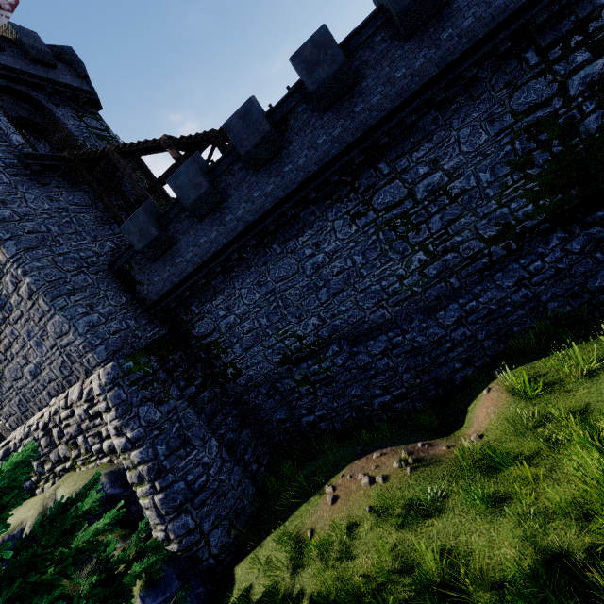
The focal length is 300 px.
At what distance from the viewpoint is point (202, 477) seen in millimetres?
10773

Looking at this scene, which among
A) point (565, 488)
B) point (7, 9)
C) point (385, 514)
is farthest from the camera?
point (7, 9)

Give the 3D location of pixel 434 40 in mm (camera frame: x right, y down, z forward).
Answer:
(3938, -7778, 8969)

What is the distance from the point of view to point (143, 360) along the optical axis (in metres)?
12.0

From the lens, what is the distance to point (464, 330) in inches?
440

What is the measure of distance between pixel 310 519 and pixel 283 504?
1.77 metres

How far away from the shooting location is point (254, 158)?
34.9ft

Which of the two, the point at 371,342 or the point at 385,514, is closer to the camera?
the point at 385,514

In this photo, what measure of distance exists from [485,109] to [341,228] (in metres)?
5.84

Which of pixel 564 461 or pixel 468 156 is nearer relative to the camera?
pixel 564 461

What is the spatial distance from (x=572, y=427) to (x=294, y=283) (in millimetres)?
9405

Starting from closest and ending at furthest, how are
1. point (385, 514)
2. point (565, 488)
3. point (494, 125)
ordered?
point (565, 488) < point (385, 514) < point (494, 125)

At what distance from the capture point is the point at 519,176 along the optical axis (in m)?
10.0

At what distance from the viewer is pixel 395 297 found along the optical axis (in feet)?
39.7

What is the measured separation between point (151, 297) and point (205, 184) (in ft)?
19.5

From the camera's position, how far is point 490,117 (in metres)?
9.68

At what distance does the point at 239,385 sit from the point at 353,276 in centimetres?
784

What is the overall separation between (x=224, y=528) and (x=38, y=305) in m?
10.8

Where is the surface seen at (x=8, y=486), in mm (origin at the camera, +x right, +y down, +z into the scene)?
(-4095, 2570, 4207)

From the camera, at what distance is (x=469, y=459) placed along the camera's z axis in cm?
752

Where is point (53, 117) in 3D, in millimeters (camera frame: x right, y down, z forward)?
(-12988, -9637, 15773)

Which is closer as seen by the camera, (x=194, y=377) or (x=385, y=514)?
(x=385, y=514)

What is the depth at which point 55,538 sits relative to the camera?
466 cm
